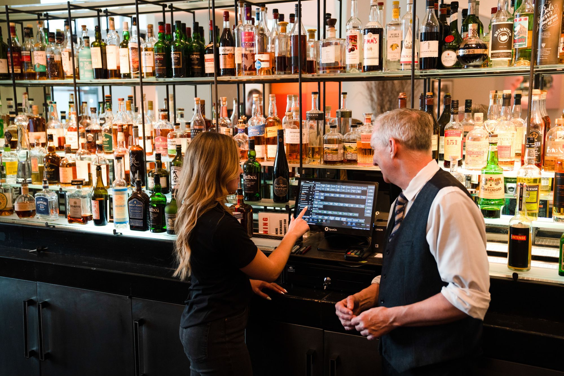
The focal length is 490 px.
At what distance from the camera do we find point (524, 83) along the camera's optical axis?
490 cm

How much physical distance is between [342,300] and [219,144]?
0.78 meters

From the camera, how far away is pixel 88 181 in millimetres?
3148

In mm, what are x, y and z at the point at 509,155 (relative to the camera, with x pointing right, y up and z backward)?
(1011, 145, -2162)

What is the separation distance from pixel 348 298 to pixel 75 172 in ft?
7.07

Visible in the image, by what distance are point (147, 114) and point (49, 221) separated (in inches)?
43.7

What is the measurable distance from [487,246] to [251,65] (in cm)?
153

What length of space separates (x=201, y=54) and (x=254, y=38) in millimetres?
384

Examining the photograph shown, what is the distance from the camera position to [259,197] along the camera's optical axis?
2.71 metres

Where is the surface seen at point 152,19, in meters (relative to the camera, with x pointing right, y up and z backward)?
(-1.62, 2.12, -6.12)

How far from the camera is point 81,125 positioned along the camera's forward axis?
3.42m

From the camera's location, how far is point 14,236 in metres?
3.24

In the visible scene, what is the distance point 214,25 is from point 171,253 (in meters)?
1.29

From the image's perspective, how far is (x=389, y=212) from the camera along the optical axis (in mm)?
2576

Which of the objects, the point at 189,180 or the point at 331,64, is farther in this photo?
the point at 331,64

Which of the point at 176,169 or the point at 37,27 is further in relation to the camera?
the point at 37,27

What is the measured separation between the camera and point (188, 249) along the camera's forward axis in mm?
1820

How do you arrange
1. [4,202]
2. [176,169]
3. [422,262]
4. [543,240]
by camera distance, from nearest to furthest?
[422,262] < [543,240] < [176,169] < [4,202]

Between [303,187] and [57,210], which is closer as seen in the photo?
[303,187]

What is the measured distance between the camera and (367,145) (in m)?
2.45

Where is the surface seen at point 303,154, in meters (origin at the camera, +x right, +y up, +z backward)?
(0.11, 0.18, -2.64)

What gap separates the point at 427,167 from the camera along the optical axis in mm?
1585

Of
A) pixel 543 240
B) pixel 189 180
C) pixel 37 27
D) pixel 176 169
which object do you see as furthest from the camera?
pixel 37 27
